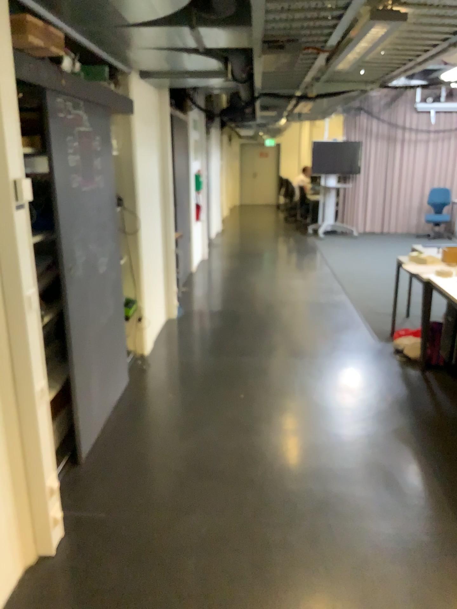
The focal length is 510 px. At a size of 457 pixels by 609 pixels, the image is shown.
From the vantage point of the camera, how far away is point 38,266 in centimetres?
284

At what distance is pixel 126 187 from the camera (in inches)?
154

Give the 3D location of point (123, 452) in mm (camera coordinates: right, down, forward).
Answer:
(-582, 865, 2865)

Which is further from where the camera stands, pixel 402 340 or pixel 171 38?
pixel 402 340

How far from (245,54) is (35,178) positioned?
1.43m

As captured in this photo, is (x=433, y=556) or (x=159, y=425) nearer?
(x=433, y=556)

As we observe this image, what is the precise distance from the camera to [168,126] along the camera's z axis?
4.75m

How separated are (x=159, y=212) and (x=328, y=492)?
281cm

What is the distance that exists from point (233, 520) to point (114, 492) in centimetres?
62

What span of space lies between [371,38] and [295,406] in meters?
2.19

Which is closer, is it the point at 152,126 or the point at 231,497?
the point at 231,497

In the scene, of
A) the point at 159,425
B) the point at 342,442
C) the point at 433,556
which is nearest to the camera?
the point at 433,556

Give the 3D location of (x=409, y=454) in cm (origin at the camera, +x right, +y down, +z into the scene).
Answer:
(101, 87, 283)

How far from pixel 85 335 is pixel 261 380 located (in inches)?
57.8

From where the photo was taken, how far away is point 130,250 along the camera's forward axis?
4.06 m

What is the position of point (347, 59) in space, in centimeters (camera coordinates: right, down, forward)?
(63, -124, 266)

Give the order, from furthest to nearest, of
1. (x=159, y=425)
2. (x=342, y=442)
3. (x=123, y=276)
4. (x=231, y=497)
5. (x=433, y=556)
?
1. (x=123, y=276)
2. (x=159, y=425)
3. (x=342, y=442)
4. (x=231, y=497)
5. (x=433, y=556)

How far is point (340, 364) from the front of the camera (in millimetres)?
4070

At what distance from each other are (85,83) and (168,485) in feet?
6.95

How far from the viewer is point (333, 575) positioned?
2.02 m

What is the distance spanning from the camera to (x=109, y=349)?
10.7 ft

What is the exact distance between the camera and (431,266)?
3852mm

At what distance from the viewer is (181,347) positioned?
4.47 metres
